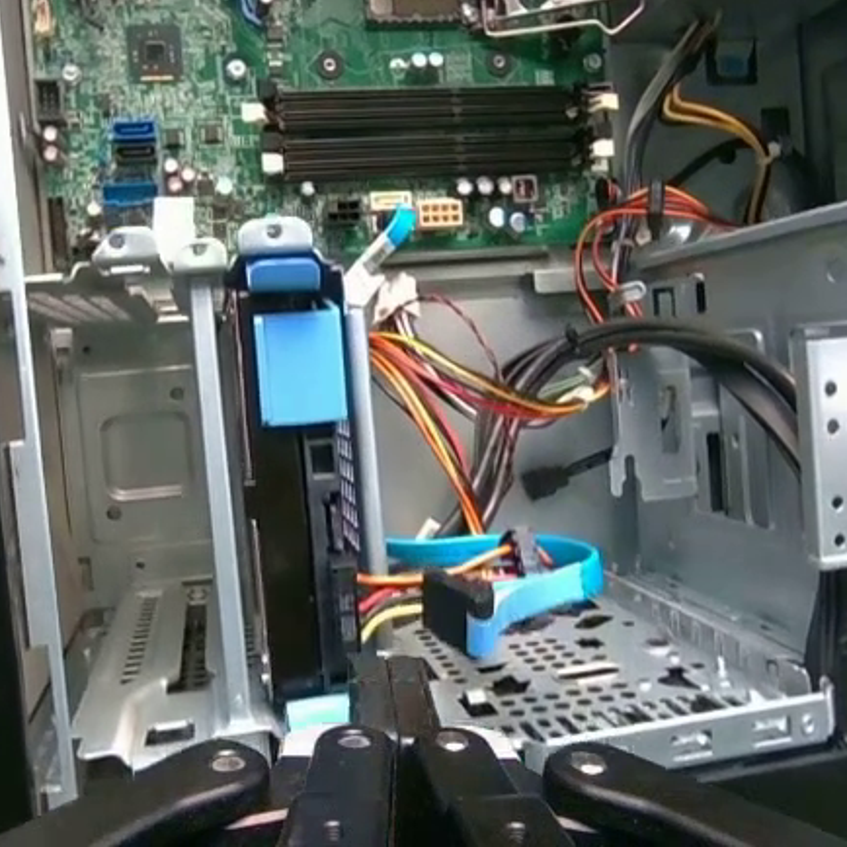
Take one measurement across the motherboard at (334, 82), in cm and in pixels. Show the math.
True size ≈ 23.7 cm
Endpoints: (35, 84), (600, 81)
Size in pixels = √((600 - 35)² + (84 - 81)²) = 565 px
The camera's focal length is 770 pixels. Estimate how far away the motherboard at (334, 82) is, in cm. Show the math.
Depth = focal length · true size / size in pixels = 770 · 23.7 / 565 = 32.3 cm
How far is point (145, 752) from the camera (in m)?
0.181
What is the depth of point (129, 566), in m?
0.326
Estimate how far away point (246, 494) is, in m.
0.185
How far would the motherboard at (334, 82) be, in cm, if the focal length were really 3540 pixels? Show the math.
Depth = focal length · true size / size in pixels = 3540 · 23.7 / 565 = 148.5 cm
